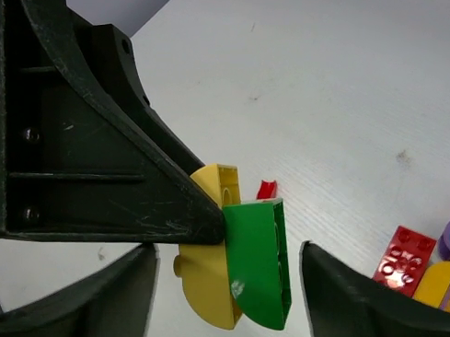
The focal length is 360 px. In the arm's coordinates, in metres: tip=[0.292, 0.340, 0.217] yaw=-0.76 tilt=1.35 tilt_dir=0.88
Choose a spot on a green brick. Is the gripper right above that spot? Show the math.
Green brick: at (255, 224)
Where the gripper would land: (227, 250)
Error right in the picture: about 0.017 m
Error up in the picture: about 0.002 m
Picture right, in the arm's axes = (cos(yaw), sin(yaw)) = (cos(-0.76), sin(-0.76)) = (0.725, -0.689)
Picture up, in the arm's axes = (-sin(yaw), cos(yaw)) = (0.689, 0.725)
Move = error right * picture right + error up * picture up = 0.017 * (0.725, -0.689) + 0.002 * (0.689, 0.725) = (0.014, -0.010) m
New position = tip + move = (0.292, 0.340) + (0.014, -0.010) = (0.306, 0.330) m
Distance to move = sqrt(0.014^2 + (-0.010)^2) = 0.017 m
Lined up (within 0.02 m)? 0.017 < 0.02, so yes
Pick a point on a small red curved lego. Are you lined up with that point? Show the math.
Small red curved lego: at (265, 191)
Where the gripper would land: (227, 250)
Error right in the picture: about -0.026 m, after correcting for the viewing angle (in raw pixels, the point is right of the landing spot)
Error up in the picture: about 0.138 m
Picture right, in the arm's axes = (cos(yaw), sin(yaw)) = (cos(-0.76), sin(-0.76)) = (0.725, -0.689)
Picture up, in the arm's axes = (-sin(yaw), cos(yaw)) = (0.689, 0.725)
Move = error right * picture right + error up * picture up = -0.026 * (0.725, -0.689) + 0.138 * (0.689, 0.725) = (0.076, 0.118) m
New position = tip + move = (0.292, 0.340) + (0.076, 0.118) = (0.368, 0.458) m
Distance to move = sqrt(0.076^2 + 0.118^2) = 0.140 m
Lined up (within 0.02 m)? 0.140 >= 0.02, so no
